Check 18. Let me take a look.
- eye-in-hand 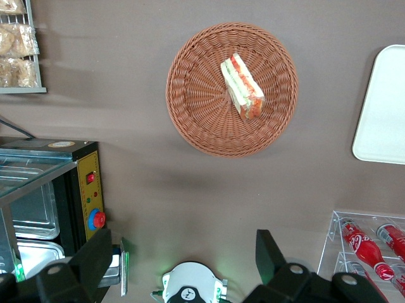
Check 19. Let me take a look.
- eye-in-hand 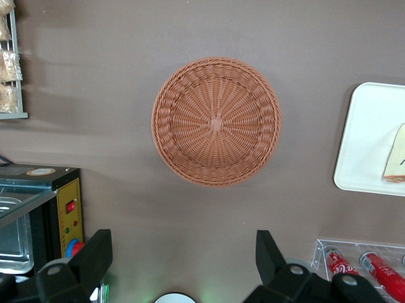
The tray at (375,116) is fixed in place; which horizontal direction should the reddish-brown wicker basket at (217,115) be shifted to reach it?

right

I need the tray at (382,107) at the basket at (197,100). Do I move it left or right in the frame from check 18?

left

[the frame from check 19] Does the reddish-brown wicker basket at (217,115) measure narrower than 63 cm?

yes

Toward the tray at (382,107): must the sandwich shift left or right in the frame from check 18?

right

